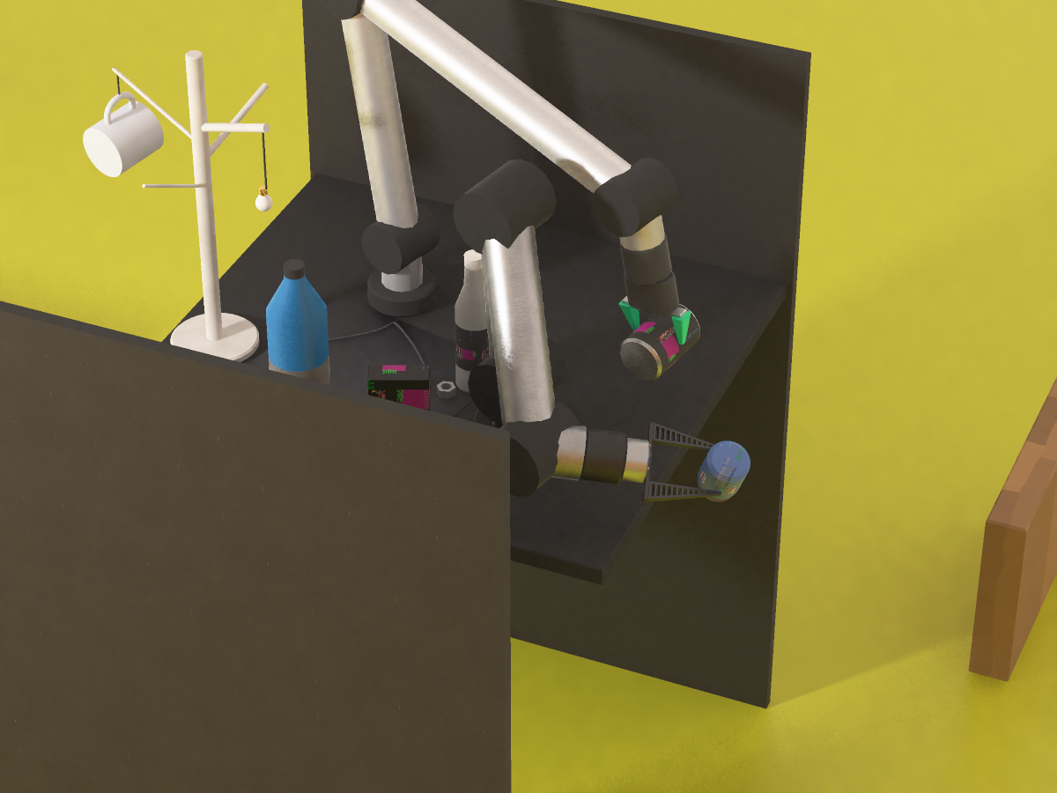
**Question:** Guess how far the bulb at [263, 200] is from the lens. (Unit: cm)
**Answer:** 442cm.

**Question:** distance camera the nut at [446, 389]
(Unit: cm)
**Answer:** 456cm.

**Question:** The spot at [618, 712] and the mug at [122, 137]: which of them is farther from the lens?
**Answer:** The spot at [618, 712].

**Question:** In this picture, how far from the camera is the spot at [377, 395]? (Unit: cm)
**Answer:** 432cm.

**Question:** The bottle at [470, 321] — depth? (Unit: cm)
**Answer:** 450cm.

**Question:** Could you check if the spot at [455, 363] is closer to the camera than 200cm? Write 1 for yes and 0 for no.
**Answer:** 0

